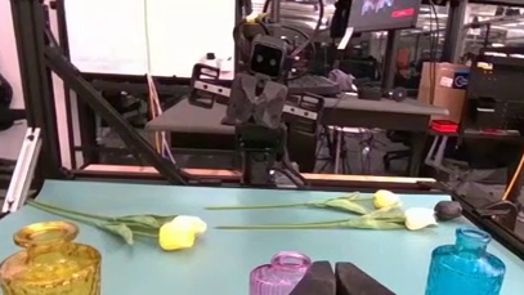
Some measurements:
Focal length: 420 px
Prompt: With x increasing to the right across the image, is the x-coordinate of the pink vase near (x=277, y=276) less than that of the blue vase near (x=466, y=272)?
Response: Yes.

Prompt: Suppose a hand passes sideways just in front of the lens, blocking the blue vase near (x=466, y=272) earlier than the pink vase near (x=277, y=276). From which side, right or left, did it enter?
Response: Right.

